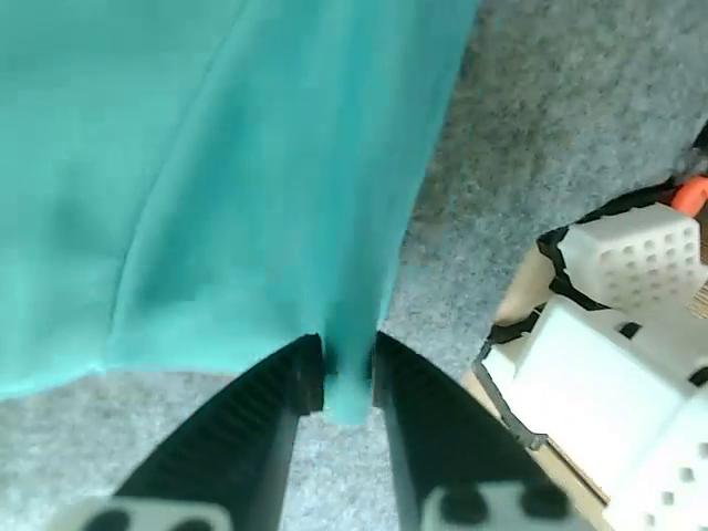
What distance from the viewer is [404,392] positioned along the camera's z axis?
0.108 m

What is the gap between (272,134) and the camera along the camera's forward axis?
126 mm

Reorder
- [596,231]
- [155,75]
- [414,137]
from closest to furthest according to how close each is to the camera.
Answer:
[155,75]
[414,137]
[596,231]

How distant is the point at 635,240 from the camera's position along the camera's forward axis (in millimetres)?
186

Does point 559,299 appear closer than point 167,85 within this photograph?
No

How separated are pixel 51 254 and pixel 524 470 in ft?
0.349

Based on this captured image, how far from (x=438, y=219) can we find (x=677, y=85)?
101 mm

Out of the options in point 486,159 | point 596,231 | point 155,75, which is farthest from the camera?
point 596,231

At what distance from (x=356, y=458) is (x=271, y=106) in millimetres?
146

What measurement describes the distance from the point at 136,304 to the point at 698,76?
201 millimetres

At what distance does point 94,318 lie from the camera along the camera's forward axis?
0.411 ft

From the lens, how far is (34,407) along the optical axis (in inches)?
5.33

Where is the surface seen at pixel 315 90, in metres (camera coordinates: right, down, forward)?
(-0.009, -0.044, 0.125)

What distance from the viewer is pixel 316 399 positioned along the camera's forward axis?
127 mm

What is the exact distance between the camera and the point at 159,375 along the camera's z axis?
5.78 inches

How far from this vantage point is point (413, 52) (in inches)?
4.89

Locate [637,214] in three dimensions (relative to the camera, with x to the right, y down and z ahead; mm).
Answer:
(111, -20, 195)

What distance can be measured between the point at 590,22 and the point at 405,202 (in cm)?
7.6

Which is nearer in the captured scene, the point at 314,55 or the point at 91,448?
the point at 314,55

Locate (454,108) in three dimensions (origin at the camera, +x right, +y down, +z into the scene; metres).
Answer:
(0.029, -0.045, 0.143)

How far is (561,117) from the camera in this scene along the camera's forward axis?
0.529 ft

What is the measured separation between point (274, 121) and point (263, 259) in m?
0.037

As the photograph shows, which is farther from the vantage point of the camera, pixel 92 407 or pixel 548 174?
pixel 548 174
